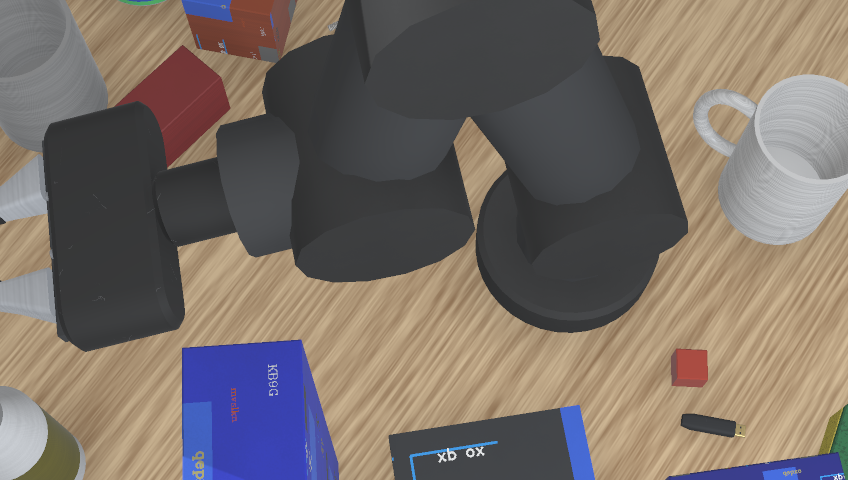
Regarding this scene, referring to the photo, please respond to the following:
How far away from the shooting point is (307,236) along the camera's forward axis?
24.50 inches

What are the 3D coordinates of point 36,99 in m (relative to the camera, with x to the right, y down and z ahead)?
(-0.253, -0.092, 0.829)

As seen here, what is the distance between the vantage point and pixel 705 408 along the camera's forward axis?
83.4cm

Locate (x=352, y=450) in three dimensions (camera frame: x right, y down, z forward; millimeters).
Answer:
(-46, 136, 823)

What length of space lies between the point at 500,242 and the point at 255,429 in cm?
32.6

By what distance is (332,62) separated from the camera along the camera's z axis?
57.0 cm

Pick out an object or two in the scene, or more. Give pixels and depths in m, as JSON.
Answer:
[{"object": "plug", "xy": [712, 425], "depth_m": 0.822}]

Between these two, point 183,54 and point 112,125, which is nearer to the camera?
point 112,125

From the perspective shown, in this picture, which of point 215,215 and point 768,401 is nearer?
point 215,215

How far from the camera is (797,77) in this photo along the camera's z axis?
0.806 m

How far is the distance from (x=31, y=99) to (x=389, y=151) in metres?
0.345

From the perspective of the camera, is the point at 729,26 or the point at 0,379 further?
the point at 729,26

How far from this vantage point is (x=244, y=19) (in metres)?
0.875

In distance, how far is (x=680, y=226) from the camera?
28.55 inches

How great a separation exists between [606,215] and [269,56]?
331 millimetres

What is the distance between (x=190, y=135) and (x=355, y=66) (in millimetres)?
368

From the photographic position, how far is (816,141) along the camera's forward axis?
2.849 ft

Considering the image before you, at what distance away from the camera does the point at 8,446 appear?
702 mm
